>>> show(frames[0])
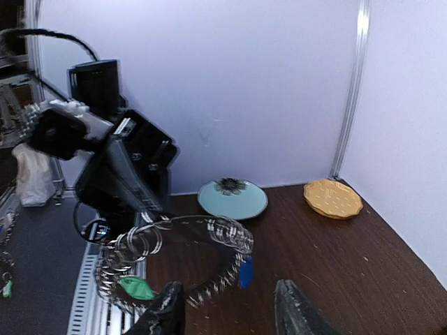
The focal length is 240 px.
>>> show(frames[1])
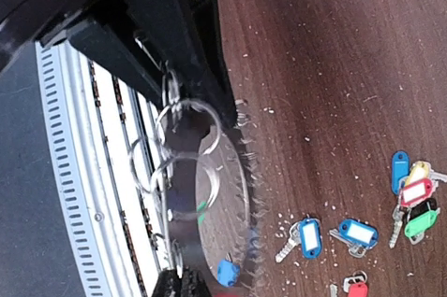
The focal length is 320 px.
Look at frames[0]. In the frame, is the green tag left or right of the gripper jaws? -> Left
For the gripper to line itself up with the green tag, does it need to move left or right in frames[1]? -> Right
